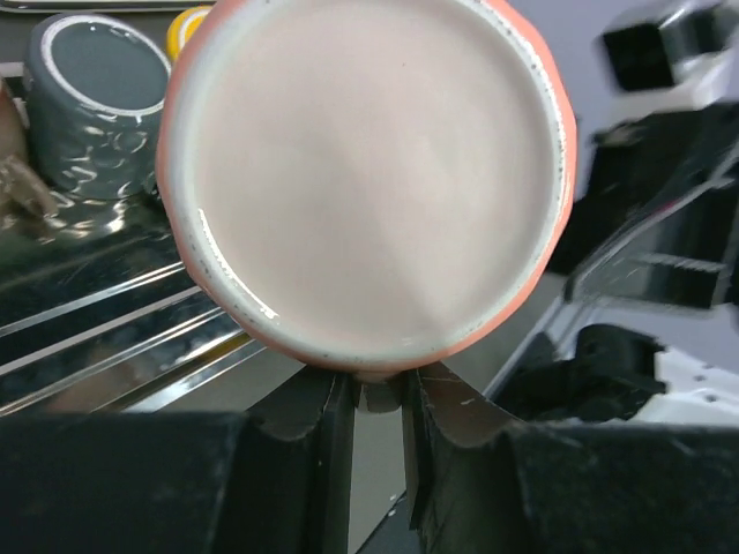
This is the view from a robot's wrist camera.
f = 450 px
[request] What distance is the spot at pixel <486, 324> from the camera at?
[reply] about 87 mm
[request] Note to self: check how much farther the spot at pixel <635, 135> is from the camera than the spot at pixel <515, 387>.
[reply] about 148 mm
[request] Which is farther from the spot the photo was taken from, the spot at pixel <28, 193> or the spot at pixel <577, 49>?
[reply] the spot at pixel <577, 49>
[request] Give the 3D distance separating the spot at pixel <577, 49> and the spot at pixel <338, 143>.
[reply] about 668 mm
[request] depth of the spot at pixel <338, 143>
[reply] about 76 mm
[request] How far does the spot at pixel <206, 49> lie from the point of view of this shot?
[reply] about 72 mm
